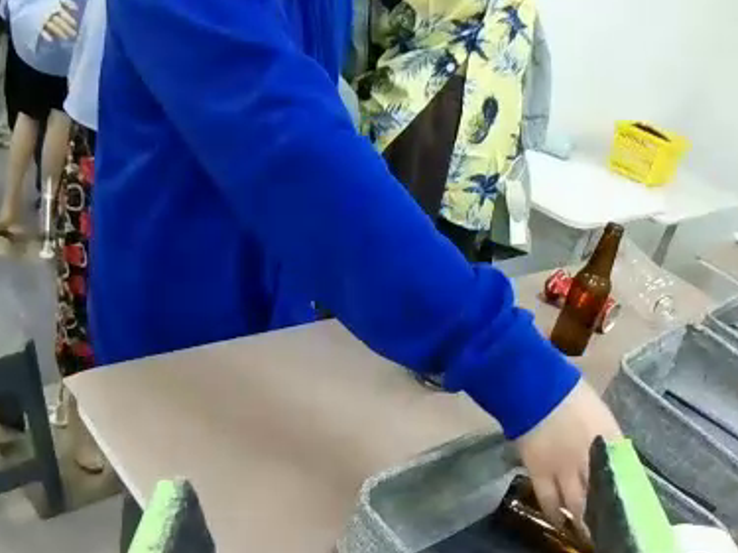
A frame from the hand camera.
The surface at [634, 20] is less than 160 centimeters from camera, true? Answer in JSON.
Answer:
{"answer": false}
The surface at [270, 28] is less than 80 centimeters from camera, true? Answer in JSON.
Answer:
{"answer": true}
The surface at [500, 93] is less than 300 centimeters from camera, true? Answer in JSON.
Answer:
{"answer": true}
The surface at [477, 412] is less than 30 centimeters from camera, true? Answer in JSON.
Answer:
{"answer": false}
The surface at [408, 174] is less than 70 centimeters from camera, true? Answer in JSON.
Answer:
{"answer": false}
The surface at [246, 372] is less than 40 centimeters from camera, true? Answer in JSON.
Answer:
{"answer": false}
